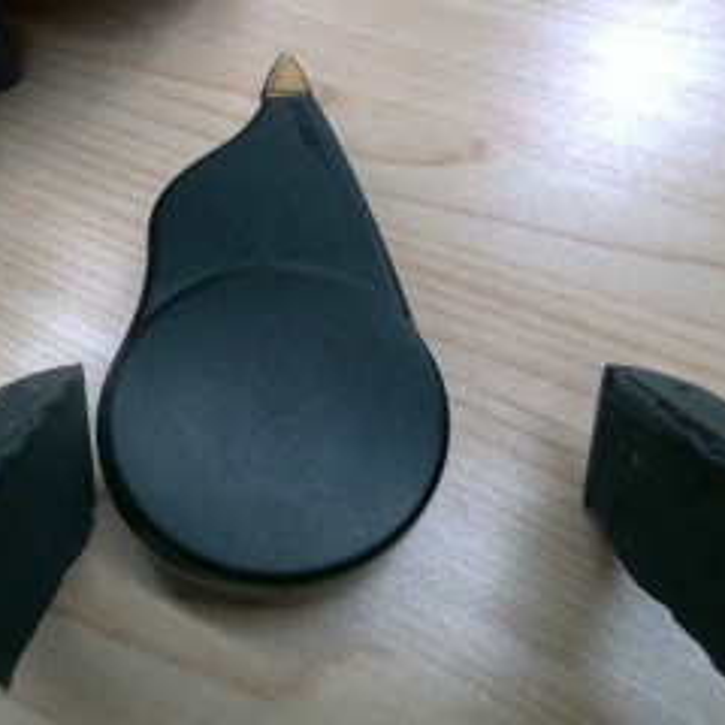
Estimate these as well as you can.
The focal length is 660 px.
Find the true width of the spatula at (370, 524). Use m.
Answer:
Spatula not visible
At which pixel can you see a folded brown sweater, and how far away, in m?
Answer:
No folded brown sweater visible
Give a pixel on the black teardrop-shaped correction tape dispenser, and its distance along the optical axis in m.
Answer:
(273, 397), 0.091 meters
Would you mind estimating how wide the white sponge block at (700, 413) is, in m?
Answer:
Not visible
